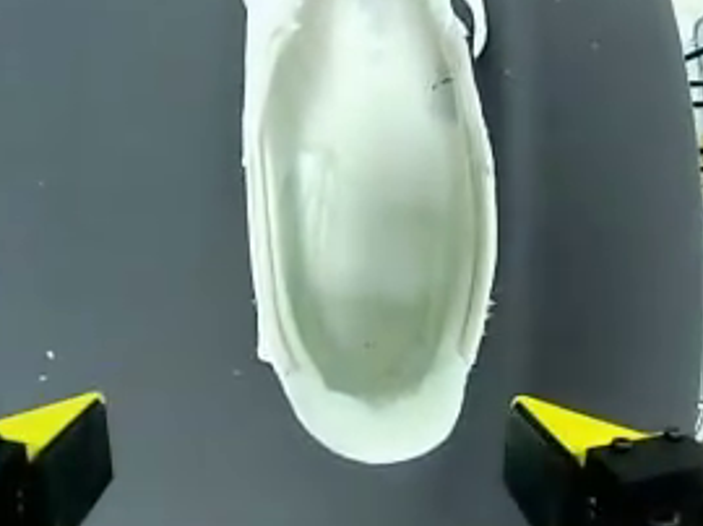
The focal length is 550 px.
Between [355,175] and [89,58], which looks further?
[89,58]

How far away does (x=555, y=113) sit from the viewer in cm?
25.1

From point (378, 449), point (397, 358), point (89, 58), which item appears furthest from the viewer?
point (89, 58)

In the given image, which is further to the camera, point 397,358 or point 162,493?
point 162,493

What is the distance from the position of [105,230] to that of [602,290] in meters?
0.247

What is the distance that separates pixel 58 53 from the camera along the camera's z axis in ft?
0.800

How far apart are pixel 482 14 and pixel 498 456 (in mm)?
218

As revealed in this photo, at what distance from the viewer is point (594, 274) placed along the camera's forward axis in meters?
0.255

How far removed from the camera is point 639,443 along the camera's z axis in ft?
0.257

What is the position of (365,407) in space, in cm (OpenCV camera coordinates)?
(0.5, 4.3, 16.0)

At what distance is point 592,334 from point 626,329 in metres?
0.021

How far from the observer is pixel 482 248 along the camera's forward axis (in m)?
0.174

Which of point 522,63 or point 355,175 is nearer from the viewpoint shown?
point 355,175

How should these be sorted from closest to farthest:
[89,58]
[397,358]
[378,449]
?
[378,449] < [397,358] < [89,58]

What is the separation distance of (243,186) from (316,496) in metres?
0.156

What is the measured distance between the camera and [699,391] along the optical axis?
26.0 centimetres

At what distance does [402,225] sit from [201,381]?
0.125 m

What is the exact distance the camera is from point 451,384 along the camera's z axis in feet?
0.523

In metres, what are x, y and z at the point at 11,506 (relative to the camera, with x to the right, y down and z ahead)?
(-0.051, 0.039, 0.067)

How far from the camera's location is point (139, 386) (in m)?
0.251

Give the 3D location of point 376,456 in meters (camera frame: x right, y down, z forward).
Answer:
(0.007, 0.052, 0.141)

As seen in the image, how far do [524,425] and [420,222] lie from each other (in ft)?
0.353

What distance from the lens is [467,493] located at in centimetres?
25.7
